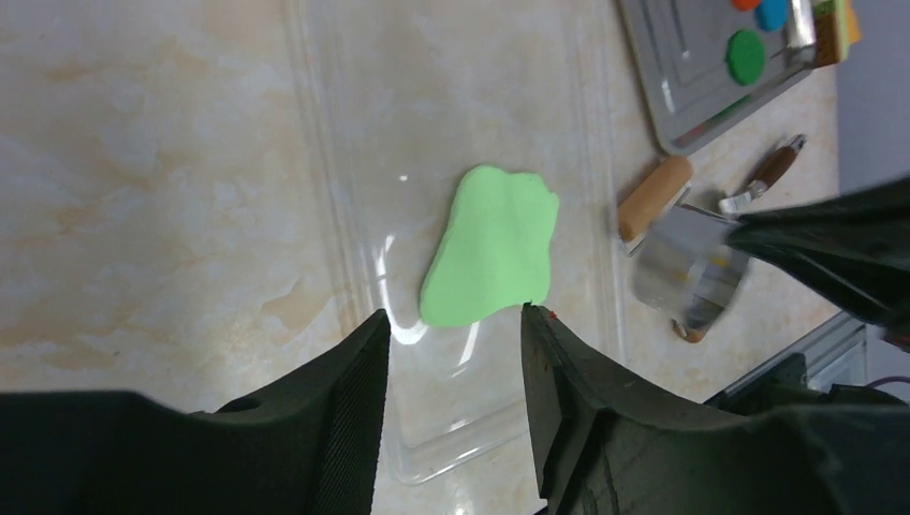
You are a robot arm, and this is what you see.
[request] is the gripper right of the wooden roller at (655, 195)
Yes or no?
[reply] No.
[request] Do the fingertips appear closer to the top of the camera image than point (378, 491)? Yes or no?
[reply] Yes.
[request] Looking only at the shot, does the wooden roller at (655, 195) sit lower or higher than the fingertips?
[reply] The wooden roller at (655, 195) is higher in the shot.
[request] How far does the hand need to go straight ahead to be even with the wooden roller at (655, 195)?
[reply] Roughly 24.1 centimetres ahead of the tips.
